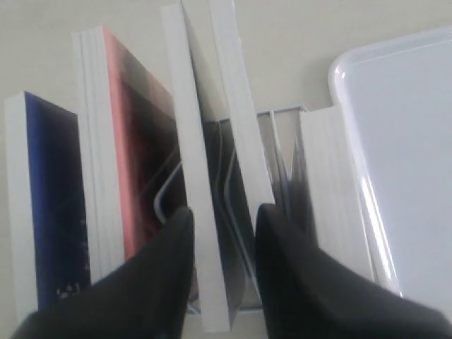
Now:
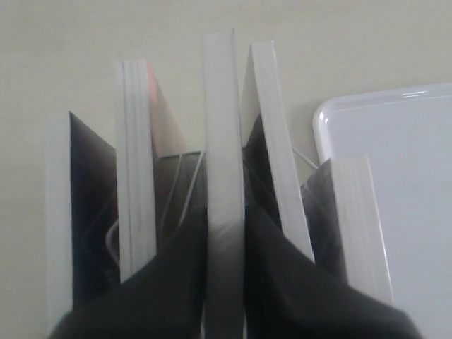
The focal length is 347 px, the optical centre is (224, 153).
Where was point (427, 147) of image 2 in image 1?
out of view
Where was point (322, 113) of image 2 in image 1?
[338, 67]
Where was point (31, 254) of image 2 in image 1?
hidden
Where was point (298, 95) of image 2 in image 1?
[311, 50]
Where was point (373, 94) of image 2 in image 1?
[397, 40]
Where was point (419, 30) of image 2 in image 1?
out of view
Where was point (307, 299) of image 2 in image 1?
on the gripper
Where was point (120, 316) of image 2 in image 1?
on the gripper
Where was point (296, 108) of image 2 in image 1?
[310, 65]
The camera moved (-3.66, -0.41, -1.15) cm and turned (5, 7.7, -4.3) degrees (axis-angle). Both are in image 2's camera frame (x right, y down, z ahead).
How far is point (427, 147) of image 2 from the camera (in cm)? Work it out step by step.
In image 1: out of view, so can't triangulate
Depth ≈ 37.4 cm
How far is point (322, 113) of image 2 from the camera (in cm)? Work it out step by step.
In image 1: (338, 67)
Lens distortion: small
Corrected for the turn = (338, 67) rotated by (-5, -7.7, 4.3) degrees = (291, 108)
Parallax in x = 291 − 322 = -31 px
Pixels from centre = 291 − 224 = 67 px
Depth = (focal length × move right − pixels from centre × move ahead) / parallax = (347 × (-3.66) − 67 × (-1.15)) / (-31) = (-1270.02 − (-77.05)) / (-31) = -1192.97 / (-31) = 38.5 cm
